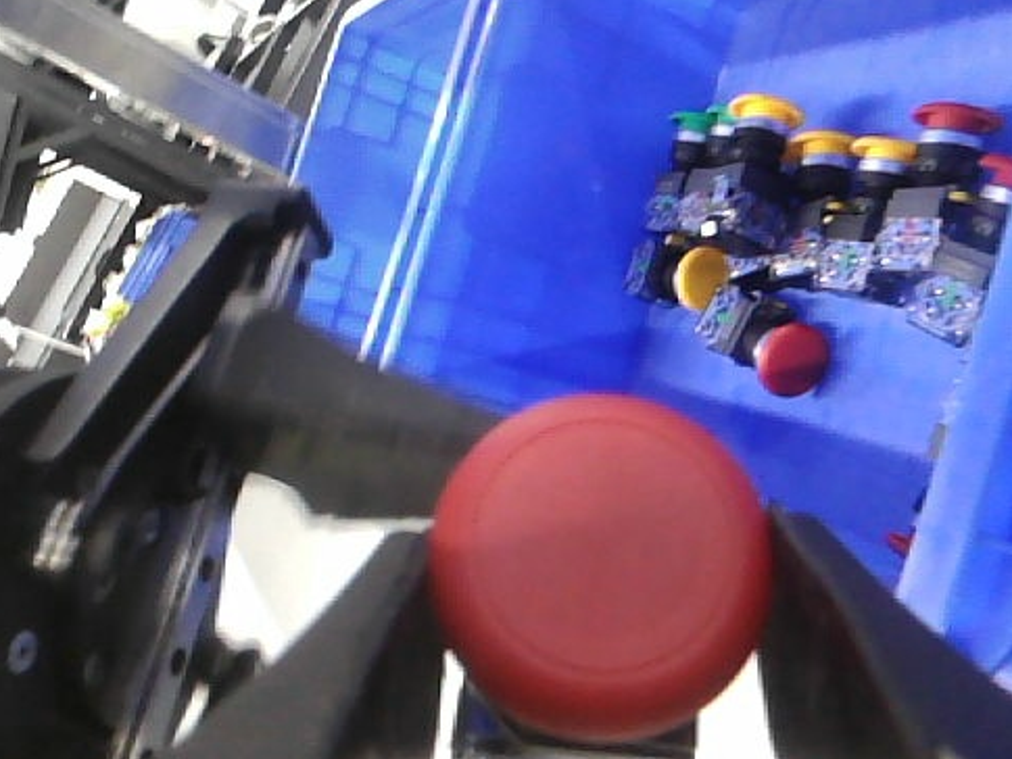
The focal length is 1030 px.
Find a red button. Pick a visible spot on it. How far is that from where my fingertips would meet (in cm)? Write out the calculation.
Where the fingertips would meet: pixel (608, 600), depth ≈ 11.7 cm
Red button: pixel (599, 539), depth ≈ 11.1 cm
Ahead = object depth - fingertip depth = 11.1 - 11.7 = -0.6 cm
Right of the fingertips ≈ -0.1 cm
Down from the fingertips ≈ -0.8 cm
Total distance = √(ahead² + right² + down²) = √((-0.6)² + (-0.1)² + (-0.8)²) = 1.0 cm
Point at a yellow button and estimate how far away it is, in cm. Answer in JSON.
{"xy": [702, 270], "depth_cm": 58.3}
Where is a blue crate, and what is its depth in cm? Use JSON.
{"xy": [668, 17], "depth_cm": 65.5}
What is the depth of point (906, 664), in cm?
8.2
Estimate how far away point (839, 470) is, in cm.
48.5
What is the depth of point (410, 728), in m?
0.10
